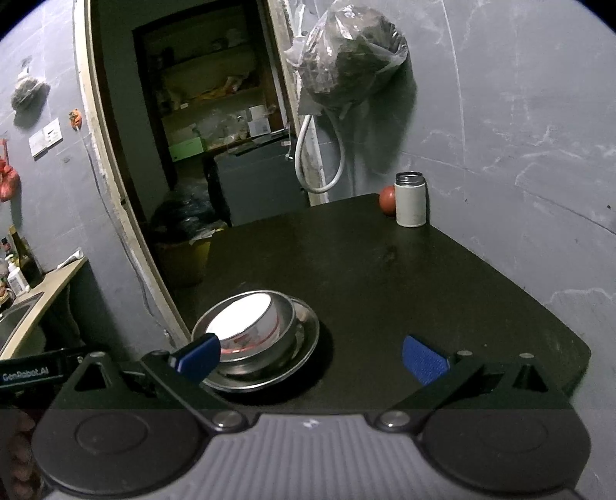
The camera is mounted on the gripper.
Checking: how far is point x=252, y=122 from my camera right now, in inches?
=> 72.4 in
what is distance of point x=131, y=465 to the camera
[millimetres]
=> 34 mm
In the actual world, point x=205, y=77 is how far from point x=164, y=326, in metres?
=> 1.693 m
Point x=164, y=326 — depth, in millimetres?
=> 1102 mm
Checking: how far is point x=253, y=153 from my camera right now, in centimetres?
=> 120.2 cm
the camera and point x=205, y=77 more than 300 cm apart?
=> nope
